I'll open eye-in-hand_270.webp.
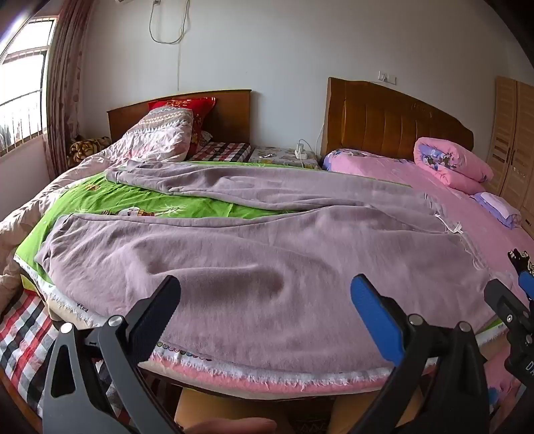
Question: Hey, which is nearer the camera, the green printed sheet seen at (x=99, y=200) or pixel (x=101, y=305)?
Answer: pixel (x=101, y=305)

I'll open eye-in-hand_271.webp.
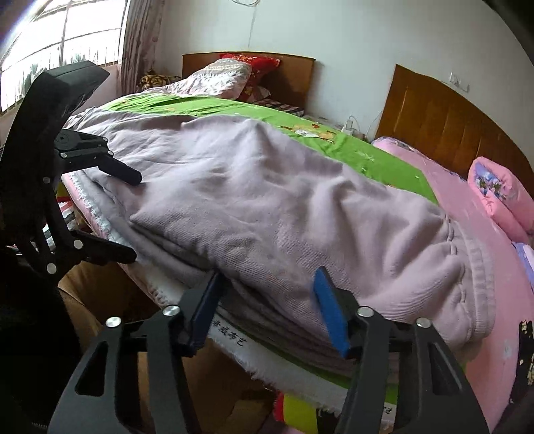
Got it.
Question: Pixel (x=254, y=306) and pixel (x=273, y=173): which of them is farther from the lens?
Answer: pixel (x=273, y=173)

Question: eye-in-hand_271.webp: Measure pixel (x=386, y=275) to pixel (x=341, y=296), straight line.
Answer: about 78 mm

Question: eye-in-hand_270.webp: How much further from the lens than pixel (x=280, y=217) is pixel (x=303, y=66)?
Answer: about 950 mm

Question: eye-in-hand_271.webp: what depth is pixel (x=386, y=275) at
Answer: about 140 mm

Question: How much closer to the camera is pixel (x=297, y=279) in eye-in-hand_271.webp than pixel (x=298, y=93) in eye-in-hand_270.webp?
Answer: 1295 mm

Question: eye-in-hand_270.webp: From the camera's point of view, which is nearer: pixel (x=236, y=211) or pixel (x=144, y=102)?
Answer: pixel (x=236, y=211)

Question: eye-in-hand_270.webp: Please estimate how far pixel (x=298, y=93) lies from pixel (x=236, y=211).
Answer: about 1482 mm

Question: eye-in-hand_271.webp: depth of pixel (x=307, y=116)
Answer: about 1481 mm

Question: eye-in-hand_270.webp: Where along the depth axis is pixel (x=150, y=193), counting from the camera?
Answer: about 420 mm

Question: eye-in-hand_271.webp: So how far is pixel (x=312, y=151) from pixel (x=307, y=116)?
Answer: about 1441 mm

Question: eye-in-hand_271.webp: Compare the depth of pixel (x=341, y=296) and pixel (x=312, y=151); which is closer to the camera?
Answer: pixel (x=341, y=296)

